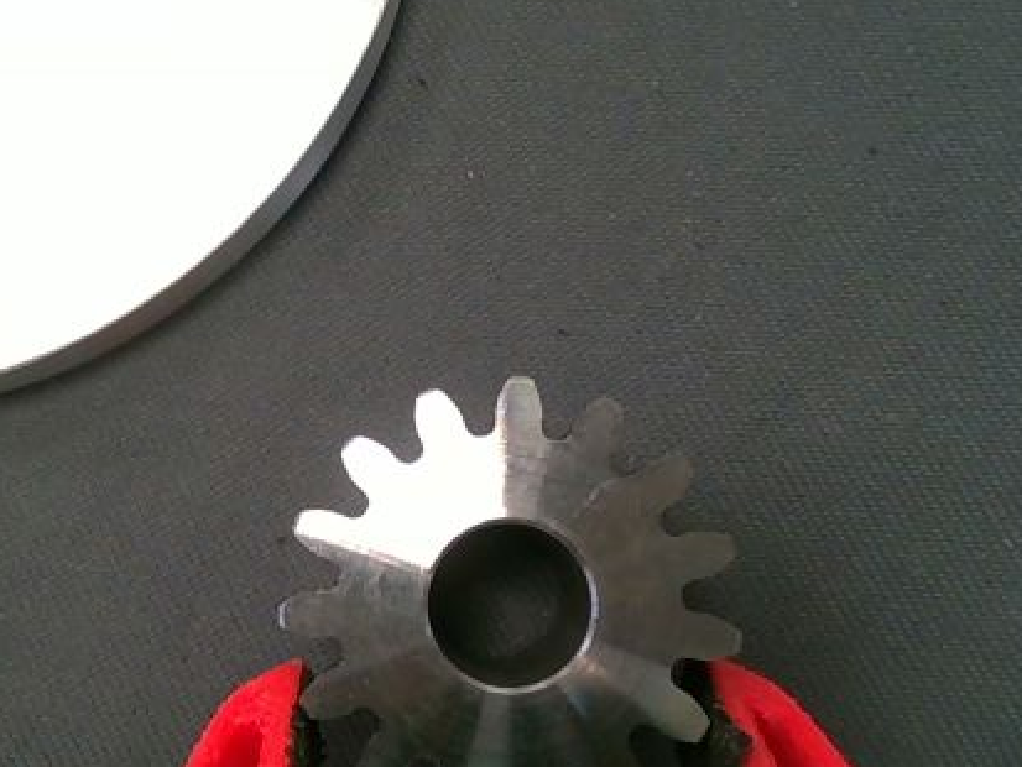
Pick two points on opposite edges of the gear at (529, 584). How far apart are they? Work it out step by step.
True size ≈ 3.6 cm
Edges: (364, 750), (651, 463)
Size in pixels = √((651 - 364)² + (750 - 463)²) = 406 px
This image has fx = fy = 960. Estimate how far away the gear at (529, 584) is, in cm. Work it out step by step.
Distance from the camera = focal length · true size / size in pixels = 960 · 3.6 / 406 = 8.5 cm
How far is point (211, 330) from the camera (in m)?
0.112
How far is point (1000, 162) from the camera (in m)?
0.113
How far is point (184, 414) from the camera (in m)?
0.111
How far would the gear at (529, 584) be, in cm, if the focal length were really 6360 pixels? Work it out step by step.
Distance from the camera = focal length · true size / size in pixels = 6360 · 3.6 / 406 = 56.4 cm
